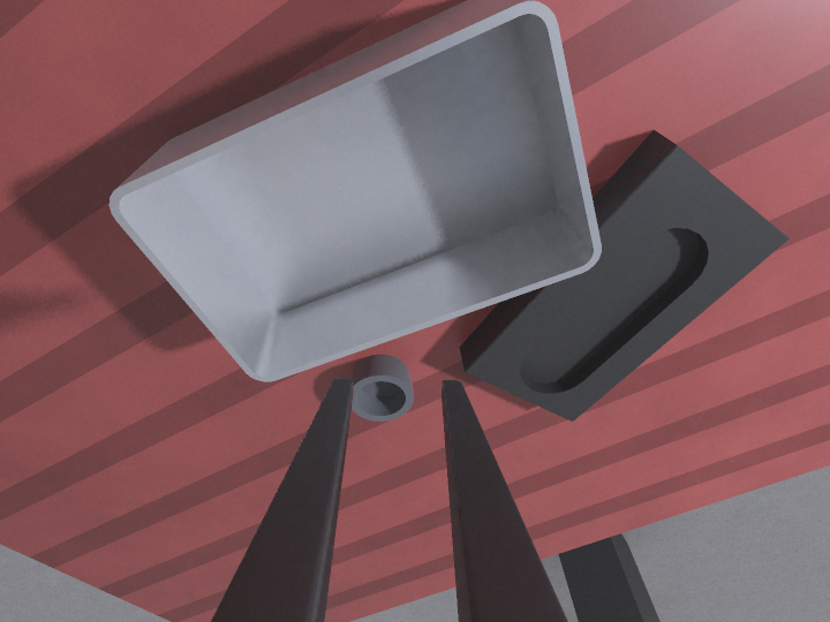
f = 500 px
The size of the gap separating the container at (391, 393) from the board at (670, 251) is 2.7 centimeters.
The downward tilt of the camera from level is 54 degrees.
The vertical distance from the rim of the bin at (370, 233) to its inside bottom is 4.3 centimeters.
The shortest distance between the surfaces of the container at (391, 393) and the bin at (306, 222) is 3.8 centimeters.
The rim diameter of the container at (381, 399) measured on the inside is 2.4 centimeters.
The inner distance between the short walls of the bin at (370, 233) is 13.2 centimeters.
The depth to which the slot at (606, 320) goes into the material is 0.8 centimeters.
